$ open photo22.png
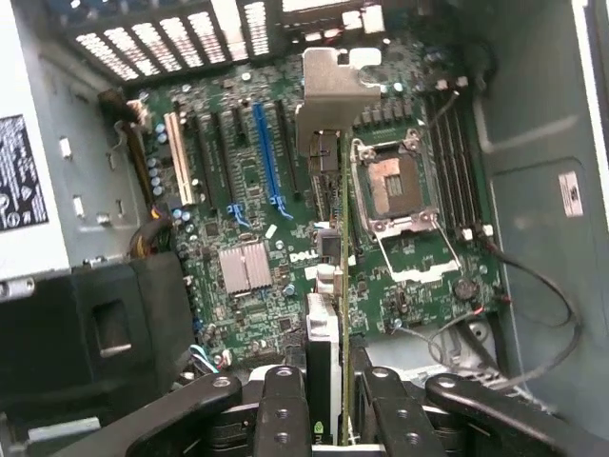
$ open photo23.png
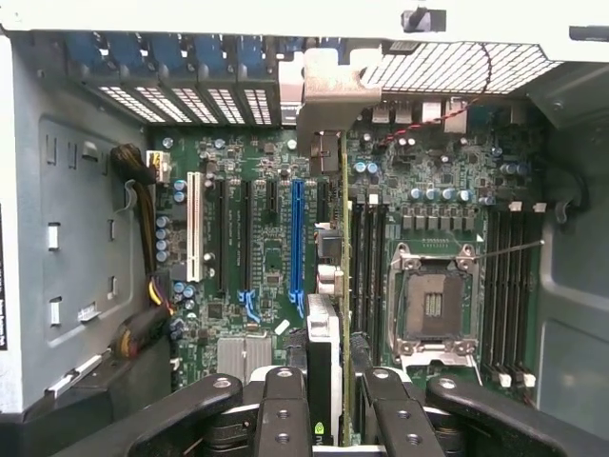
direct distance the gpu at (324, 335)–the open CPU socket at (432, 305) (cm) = 21
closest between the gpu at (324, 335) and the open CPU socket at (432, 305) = gpu
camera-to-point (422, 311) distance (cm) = 31
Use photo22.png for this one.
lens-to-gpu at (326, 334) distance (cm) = 13
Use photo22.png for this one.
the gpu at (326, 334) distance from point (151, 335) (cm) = 17
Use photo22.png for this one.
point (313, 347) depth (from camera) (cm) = 13
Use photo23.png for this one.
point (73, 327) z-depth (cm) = 20
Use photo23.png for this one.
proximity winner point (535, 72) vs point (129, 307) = point (535, 72)
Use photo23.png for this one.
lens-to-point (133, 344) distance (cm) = 24
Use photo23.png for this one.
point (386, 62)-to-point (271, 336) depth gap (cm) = 9
